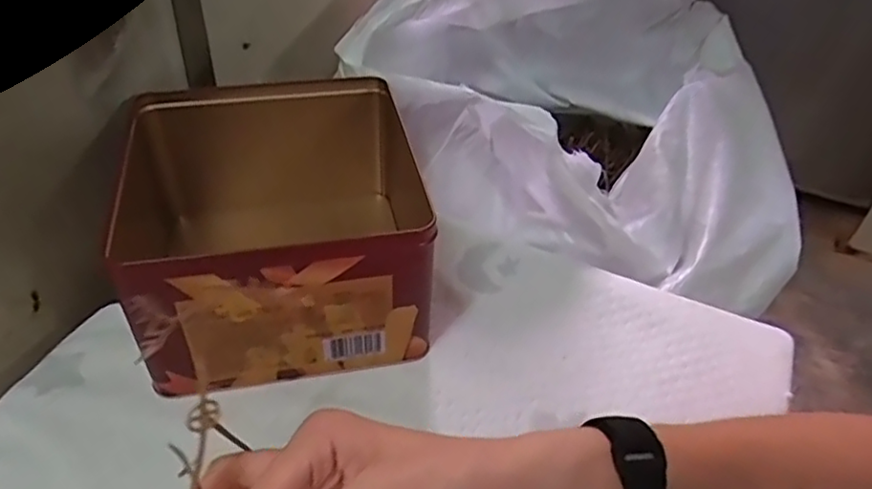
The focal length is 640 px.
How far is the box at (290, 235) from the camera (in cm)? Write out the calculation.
Edge pixels: (108, 235), (436, 235)
Physical size ≈ 23.4 cm
Size in the image = 436 − 108 = 328 px
Depth = focal length × physical size ÷ size in the image = 640 × 23.4 ÷ 328 = 45.7 cm
